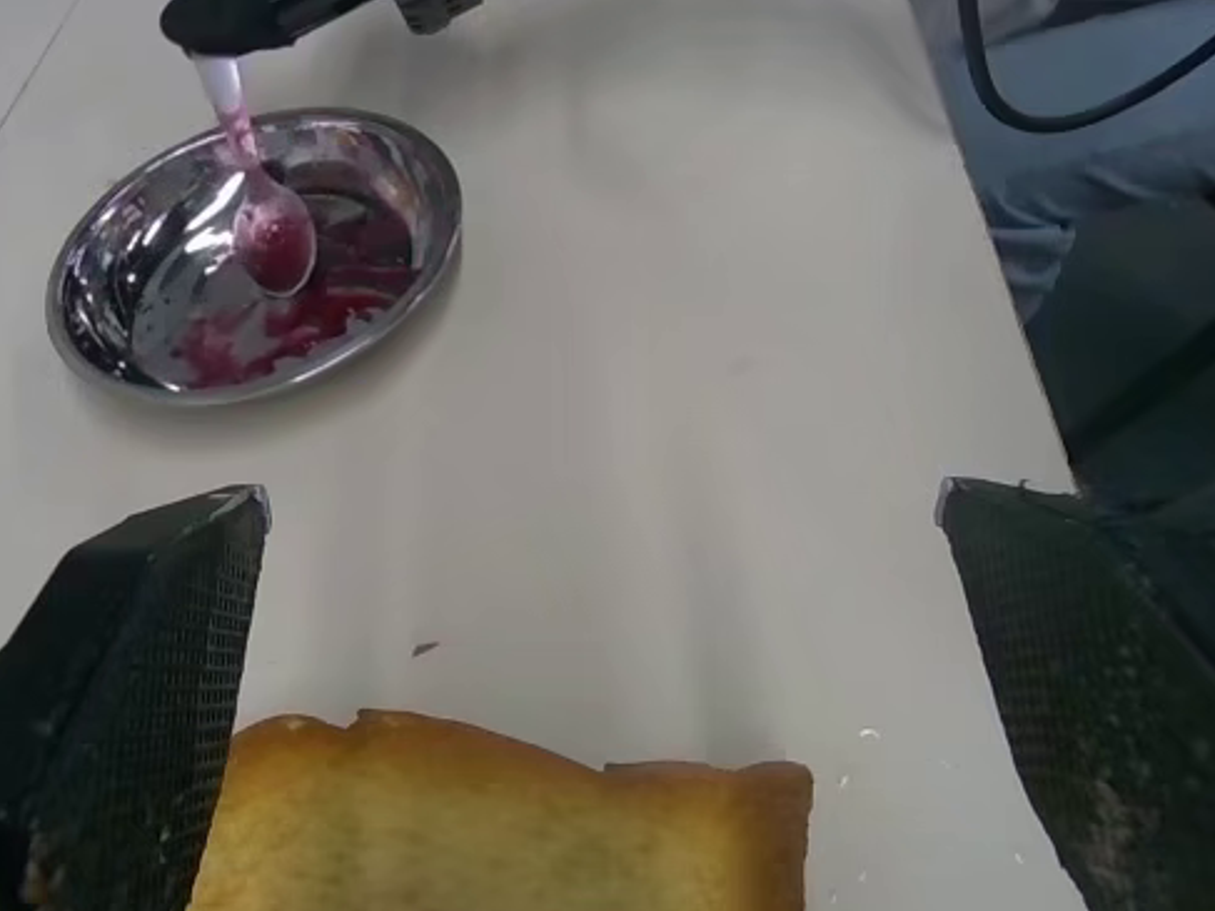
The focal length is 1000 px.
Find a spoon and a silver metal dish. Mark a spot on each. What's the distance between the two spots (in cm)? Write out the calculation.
Spoon: pixel (273, 230), depth ≈ 32.9 cm
Silver metal dish: pixel (158, 318), depth ≈ 33.4 cm
Offset across the image ≈ 4.9 cm
Depth offset = 33.4 - 32.9 = 0.5 cm
Total distance = √(offset across the image² + depth offset²) = √(4.9² + 0.5²) = 4.9 cm
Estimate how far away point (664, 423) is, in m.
0.281
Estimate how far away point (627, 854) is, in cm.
19.4
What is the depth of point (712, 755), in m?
0.223
